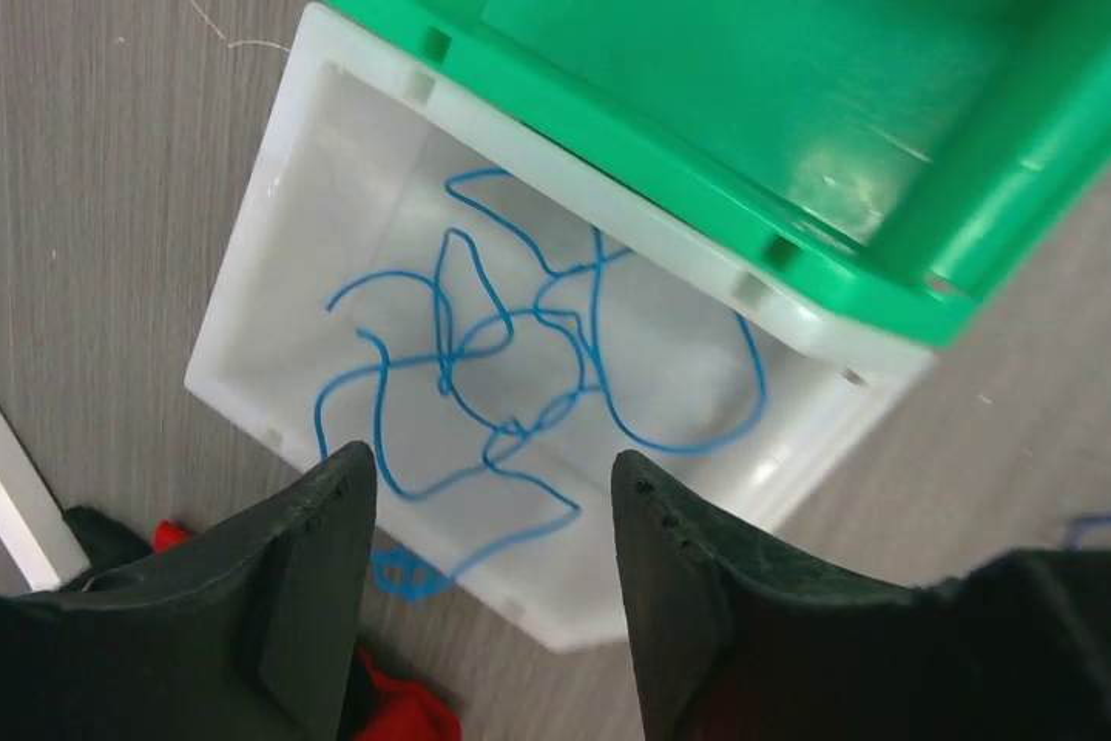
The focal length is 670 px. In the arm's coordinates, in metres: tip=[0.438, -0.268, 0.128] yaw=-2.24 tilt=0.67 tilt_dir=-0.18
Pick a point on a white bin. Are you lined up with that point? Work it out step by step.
White bin: pixel (380, 130)
Where the gripper would land, going straight down: (592, 348)
Gap right in the image: about -0.057 m
Gap up in the image: about 0.072 m
Image right, in the arm's axes = (cos(yaw), sin(yaw)) = (cos(-2.24), sin(-2.24)) = (-0.620, -0.784)
Image up, in the arm's axes = (-sin(yaw), cos(yaw)) = (0.784, -0.620)
Move = gap right * image right + gap up * image up = -0.057 * (-0.620, -0.784) + 0.072 * (0.784, -0.620) = (0.092, 0.000) m
Goal = tip + move = (0.438, -0.268) + (0.092, 0.000) = (0.530, -0.268) m
Length of the move = sqrt(0.092^2 + 0.000^2) = 0.092 m
Lined up (within 0.02 m)? 0.092 >= 0.02, so no
